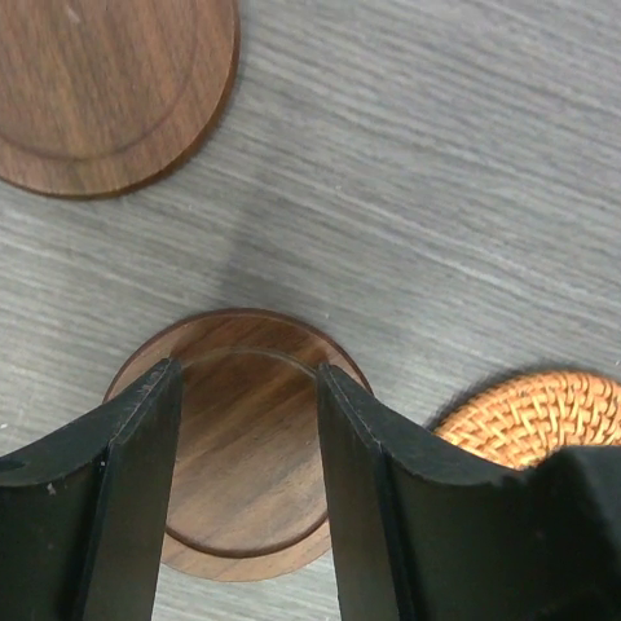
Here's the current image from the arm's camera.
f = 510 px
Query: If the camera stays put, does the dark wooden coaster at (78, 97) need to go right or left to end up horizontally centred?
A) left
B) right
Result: B
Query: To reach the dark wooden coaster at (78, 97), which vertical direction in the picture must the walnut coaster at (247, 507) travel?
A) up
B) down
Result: A
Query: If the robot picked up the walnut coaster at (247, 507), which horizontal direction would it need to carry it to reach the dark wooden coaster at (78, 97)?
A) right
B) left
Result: B
